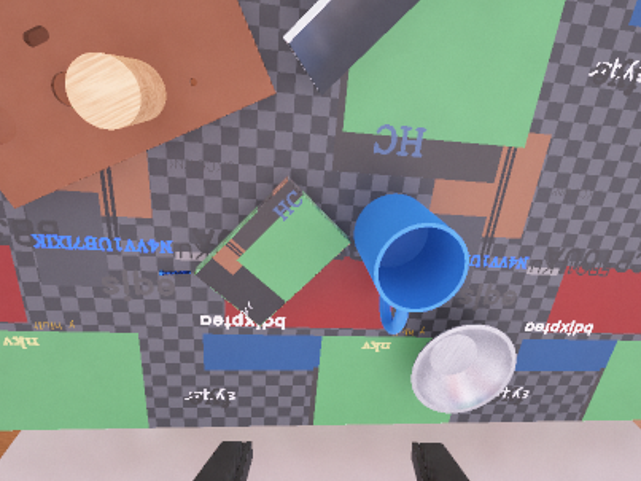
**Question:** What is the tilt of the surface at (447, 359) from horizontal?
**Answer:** About 0 deg.

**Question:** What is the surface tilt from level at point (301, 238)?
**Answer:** About 0 deg.

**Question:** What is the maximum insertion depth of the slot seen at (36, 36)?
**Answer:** About 0.7 cm.

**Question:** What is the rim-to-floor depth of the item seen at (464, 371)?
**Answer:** About 2.6 cm.

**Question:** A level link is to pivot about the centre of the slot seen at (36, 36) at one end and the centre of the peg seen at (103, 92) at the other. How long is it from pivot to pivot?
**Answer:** About 6.5 cm.

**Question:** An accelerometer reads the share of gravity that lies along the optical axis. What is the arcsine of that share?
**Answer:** About 70 deg.

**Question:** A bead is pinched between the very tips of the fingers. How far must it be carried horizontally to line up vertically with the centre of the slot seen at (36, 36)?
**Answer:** About 19.6 cm.

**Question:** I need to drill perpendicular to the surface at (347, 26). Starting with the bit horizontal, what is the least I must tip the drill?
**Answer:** About 34 deg.

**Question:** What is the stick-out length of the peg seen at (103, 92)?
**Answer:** About 6.1 cm.

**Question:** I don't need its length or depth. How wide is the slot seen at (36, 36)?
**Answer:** About 0.9 cm.

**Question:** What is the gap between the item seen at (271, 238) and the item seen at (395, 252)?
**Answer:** About 0.5 cm.

